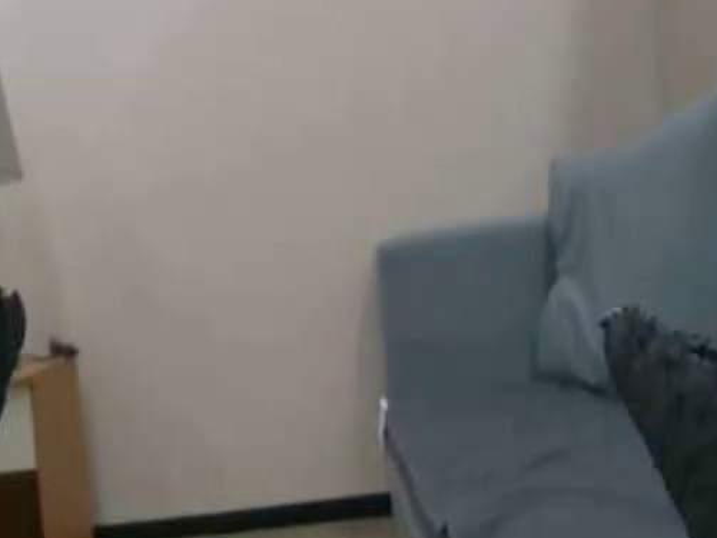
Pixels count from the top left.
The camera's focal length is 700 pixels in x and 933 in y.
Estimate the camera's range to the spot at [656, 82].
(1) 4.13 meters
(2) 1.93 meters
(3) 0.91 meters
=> (2) 1.93 meters
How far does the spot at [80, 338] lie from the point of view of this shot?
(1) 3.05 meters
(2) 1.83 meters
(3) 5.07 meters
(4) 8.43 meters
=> (2) 1.83 meters
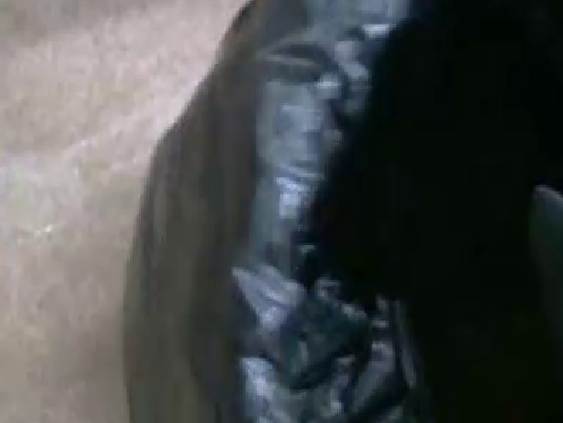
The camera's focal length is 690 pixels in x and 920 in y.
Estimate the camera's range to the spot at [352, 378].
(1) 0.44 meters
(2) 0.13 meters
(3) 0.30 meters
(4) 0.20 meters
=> (1) 0.44 meters
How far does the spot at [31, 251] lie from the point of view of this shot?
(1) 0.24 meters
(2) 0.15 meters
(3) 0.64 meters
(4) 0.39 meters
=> (4) 0.39 meters
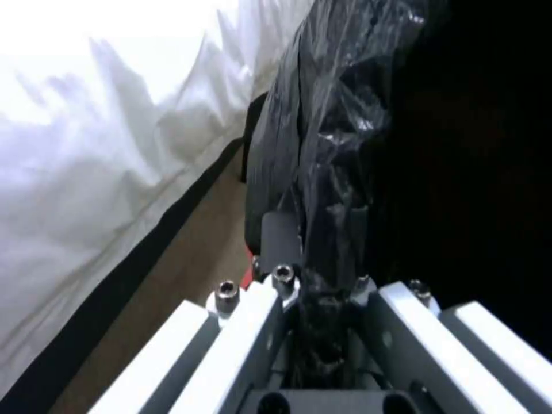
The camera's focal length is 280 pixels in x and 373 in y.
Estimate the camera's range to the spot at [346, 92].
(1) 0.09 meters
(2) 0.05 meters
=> (1) 0.09 meters
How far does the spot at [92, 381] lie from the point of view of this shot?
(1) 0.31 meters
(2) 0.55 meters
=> (2) 0.55 meters
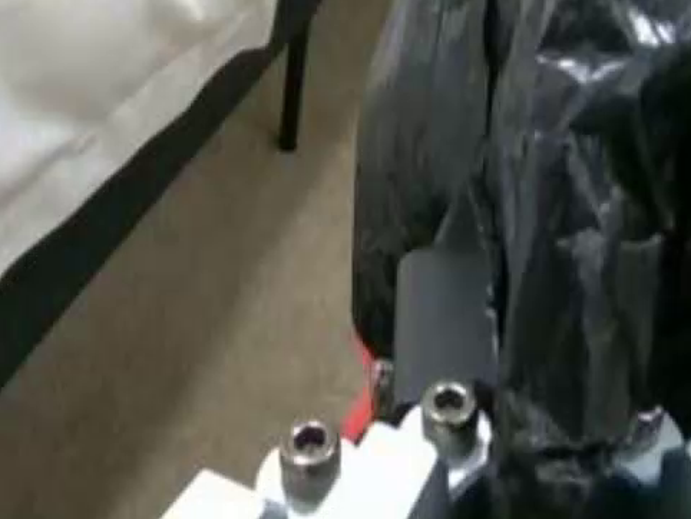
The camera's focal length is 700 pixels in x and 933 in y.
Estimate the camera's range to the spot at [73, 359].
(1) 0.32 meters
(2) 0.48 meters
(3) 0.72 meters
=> (3) 0.72 meters
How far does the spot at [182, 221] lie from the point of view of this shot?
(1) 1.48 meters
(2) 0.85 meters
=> (2) 0.85 meters
